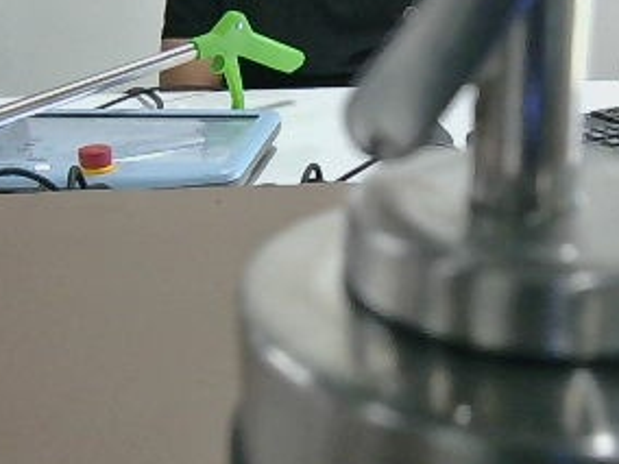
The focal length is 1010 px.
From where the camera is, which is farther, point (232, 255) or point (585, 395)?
point (232, 255)

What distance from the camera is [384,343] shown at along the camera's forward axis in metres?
0.216

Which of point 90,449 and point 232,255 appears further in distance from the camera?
point 232,255

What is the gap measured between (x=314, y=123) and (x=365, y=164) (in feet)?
0.585

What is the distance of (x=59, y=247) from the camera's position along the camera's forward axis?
21.50 inches

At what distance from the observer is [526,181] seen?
21.8 centimetres

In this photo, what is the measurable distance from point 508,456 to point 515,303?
0.102 ft

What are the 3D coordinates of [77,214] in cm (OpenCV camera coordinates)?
(-13.3, -1.0, 59.2)

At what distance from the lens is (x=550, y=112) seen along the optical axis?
8.28 inches

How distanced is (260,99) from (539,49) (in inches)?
42.47

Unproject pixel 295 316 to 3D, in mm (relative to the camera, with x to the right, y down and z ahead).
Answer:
(-3, 19, 231)

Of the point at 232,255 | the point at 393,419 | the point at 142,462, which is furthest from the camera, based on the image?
the point at 232,255

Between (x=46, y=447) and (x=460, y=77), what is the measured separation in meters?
0.232

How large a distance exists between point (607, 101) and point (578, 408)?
1059mm

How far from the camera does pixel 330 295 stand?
0.237 meters

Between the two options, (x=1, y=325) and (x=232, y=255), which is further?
(x=232, y=255)

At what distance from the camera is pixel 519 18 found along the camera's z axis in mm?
198

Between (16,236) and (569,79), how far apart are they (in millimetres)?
414

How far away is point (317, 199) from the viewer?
1.980ft

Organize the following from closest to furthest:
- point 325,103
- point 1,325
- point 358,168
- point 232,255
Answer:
point 1,325 < point 232,255 < point 358,168 < point 325,103

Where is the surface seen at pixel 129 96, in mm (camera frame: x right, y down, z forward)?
(-212, -160, 1210)

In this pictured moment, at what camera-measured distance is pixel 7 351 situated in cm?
43.7

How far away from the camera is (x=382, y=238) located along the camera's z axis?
0.220 metres
